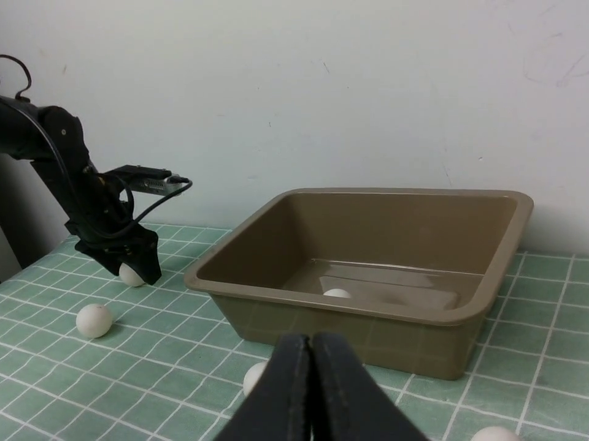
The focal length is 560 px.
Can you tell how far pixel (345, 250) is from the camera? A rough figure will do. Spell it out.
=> Seventy centimetres.
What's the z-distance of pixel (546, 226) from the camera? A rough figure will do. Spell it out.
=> Sixty-one centimetres.
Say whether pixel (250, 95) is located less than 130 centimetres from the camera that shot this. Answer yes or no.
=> Yes.
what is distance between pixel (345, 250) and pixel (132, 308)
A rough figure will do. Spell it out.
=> Thirty centimetres.
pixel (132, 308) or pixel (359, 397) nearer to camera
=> Pixel (359, 397).
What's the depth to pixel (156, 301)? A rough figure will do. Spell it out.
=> Seventy-five centimetres.
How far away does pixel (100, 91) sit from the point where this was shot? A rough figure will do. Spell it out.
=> Eighty-seven centimetres.
